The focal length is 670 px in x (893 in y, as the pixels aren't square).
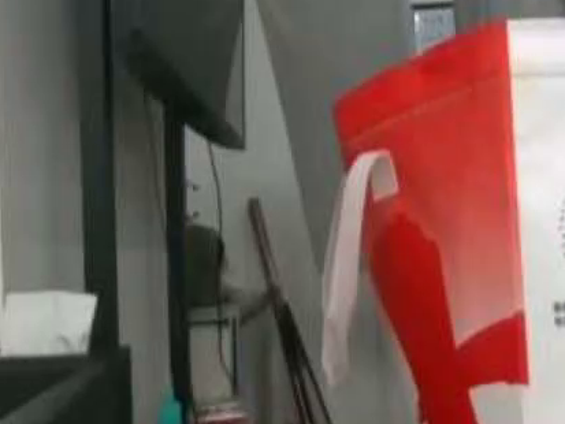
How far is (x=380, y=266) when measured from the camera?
0.449 m

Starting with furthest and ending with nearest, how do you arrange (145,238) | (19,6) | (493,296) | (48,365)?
(145,238) → (19,6) → (48,365) → (493,296)

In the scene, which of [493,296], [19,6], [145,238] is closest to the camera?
[493,296]

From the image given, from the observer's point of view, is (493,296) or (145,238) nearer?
(493,296)

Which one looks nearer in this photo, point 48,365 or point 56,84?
point 48,365

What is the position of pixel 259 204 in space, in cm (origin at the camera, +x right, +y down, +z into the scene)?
(-9.4, -1.8, 306.6)

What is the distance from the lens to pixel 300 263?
10.079ft

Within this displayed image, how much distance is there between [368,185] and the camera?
17.49 inches

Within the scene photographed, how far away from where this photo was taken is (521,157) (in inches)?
14.73

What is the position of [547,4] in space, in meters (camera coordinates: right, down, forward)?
(0.465, -0.269, 1.135)

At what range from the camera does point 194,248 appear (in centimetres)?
208.6

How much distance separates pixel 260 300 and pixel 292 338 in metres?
0.231

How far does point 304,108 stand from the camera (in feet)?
6.458

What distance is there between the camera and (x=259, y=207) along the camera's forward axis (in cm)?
303.3

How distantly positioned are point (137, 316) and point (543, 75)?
110.7 centimetres

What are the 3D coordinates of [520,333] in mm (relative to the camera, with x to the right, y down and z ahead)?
(138, 52, 362)

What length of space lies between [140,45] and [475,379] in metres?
0.664

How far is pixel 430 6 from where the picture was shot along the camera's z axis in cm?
271.0

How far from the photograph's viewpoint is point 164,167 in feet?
5.223

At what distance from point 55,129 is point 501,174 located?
89.0cm

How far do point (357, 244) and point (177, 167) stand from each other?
117.9 centimetres

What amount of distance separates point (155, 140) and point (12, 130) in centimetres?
59.9

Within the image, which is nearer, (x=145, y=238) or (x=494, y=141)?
(x=494, y=141)
